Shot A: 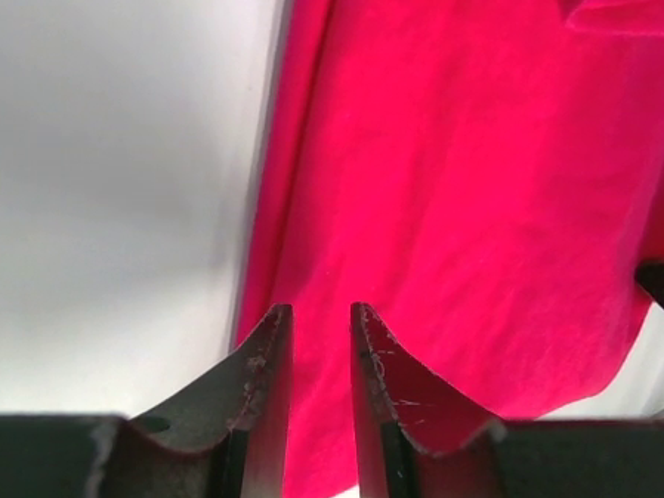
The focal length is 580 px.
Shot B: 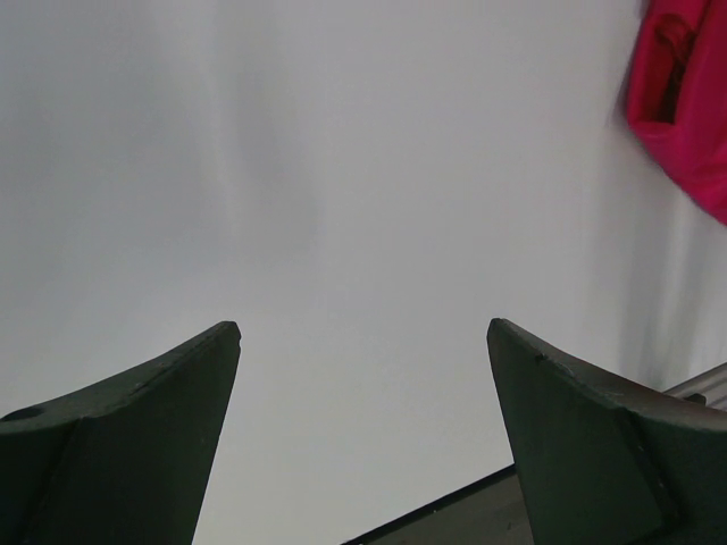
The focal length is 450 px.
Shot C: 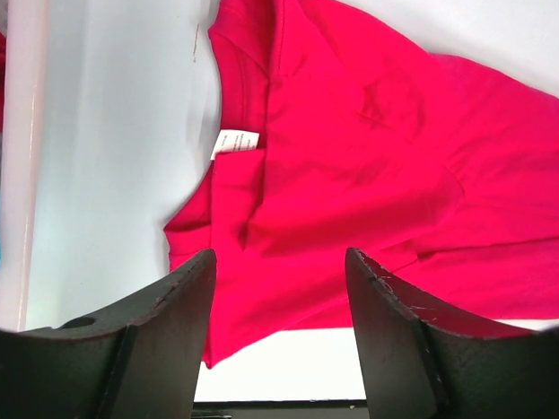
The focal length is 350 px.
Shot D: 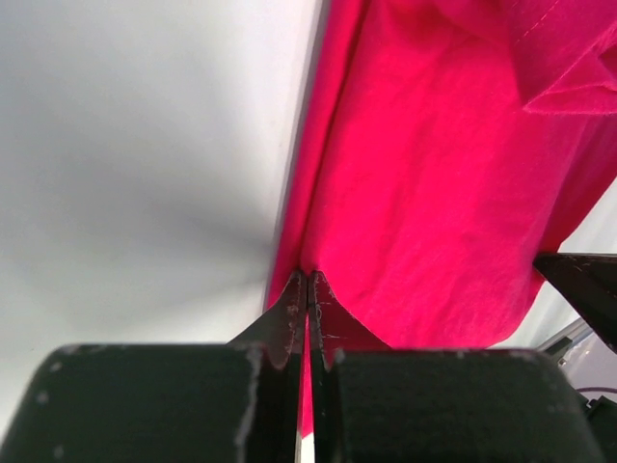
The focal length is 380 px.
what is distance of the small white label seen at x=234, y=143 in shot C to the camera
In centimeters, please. 26.1 centimeters.
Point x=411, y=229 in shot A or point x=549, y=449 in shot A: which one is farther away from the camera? Point x=411, y=229 in shot A.
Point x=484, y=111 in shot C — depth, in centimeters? 30.4 centimeters.
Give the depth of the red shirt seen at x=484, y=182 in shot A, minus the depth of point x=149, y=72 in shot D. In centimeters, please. 10.3 centimeters.
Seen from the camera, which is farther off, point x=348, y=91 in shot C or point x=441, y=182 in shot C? Point x=441, y=182 in shot C.
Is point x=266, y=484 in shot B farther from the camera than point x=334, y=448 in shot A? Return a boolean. True
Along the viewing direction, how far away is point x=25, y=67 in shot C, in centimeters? 14.8 centimeters.
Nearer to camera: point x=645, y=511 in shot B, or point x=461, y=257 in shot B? Point x=645, y=511 in shot B.
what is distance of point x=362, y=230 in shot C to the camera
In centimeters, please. 30.1 centimeters.
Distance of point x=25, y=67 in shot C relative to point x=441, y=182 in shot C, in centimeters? 30.5 centimeters.
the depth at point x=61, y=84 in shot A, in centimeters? 11.1 centimeters.
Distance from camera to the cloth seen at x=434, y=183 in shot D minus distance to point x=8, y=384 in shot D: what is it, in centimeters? 6.2 centimeters.
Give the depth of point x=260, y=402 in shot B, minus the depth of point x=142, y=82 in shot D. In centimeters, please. 19.8 centimeters.
